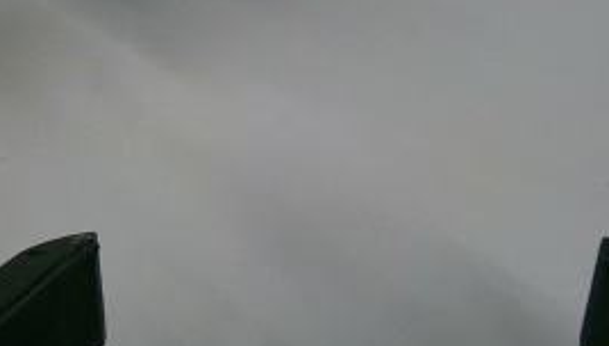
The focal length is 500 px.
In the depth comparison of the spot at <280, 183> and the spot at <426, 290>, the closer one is the spot at <426, 290>.
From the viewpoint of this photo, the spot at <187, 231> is 0.166 metres away.
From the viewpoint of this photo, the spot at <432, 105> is 0.205 metres away.
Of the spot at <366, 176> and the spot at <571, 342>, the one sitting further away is the spot at <366, 176>.
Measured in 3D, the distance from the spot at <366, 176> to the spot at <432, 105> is 0.048 metres.
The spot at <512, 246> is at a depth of 0.158 metres.
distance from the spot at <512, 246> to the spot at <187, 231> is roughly 0.107 metres
